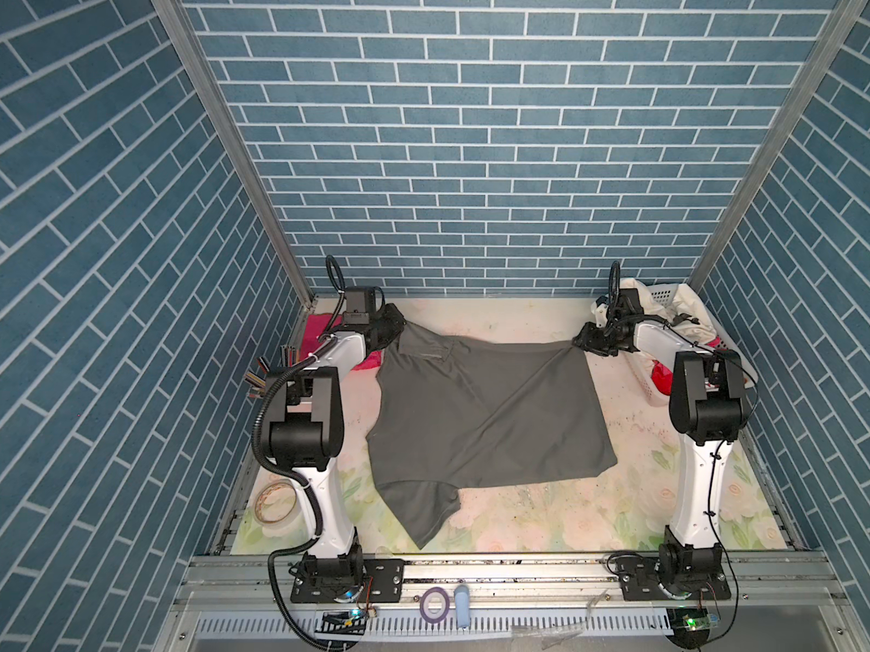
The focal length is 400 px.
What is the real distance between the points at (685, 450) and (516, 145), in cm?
71.8
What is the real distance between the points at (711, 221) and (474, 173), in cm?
65.2
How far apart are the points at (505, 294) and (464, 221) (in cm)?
28.2
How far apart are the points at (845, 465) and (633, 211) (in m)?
0.69
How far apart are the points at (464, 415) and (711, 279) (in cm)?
82.6
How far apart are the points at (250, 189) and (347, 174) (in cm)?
23.1
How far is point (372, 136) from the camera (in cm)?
89.3
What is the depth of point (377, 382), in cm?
103.4
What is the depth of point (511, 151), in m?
0.92
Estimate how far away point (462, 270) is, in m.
1.19
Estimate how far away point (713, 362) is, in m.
0.63
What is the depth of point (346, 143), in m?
0.92
